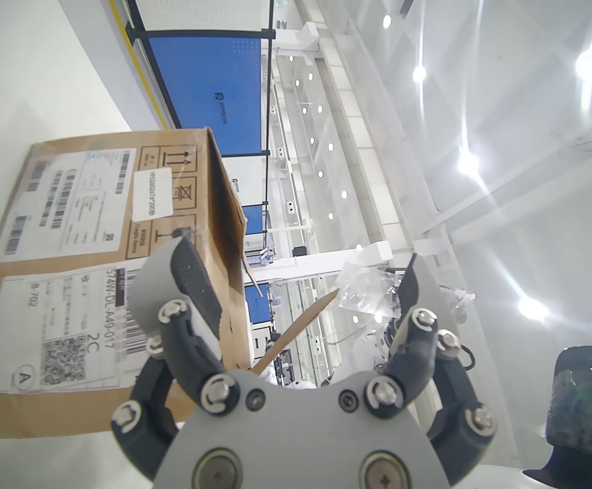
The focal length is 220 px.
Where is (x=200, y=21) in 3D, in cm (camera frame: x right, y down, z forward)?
(-80.0, -174.2, 160.3)

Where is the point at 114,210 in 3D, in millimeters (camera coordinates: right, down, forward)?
(-165, -30, 186)

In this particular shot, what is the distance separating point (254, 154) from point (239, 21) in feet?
5.065

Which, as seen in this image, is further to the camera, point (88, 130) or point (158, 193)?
point (88, 130)

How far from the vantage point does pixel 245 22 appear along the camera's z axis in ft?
5.516

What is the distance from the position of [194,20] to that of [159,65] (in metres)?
0.514

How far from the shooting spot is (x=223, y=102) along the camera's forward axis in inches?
90.46

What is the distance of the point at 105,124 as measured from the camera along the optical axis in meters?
0.308

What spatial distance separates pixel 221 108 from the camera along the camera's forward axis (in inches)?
92.53

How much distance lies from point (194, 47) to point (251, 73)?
1.698 ft

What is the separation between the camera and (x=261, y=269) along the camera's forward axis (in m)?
7.239

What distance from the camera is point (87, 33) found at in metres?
1.090

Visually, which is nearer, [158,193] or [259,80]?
[158,193]

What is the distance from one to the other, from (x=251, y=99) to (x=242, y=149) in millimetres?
742

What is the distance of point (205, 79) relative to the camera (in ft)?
6.676

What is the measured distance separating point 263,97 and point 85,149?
2809 mm

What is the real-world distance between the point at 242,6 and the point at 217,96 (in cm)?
82.0

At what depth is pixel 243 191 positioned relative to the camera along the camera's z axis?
151.86 inches

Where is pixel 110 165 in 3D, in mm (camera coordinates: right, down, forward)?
(-185, -76, 203)

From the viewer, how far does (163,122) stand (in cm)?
221.4

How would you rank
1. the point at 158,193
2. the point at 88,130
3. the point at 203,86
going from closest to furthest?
the point at 158,193, the point at 88,130, the point at 203,86

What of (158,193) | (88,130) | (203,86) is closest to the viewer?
(158,193)
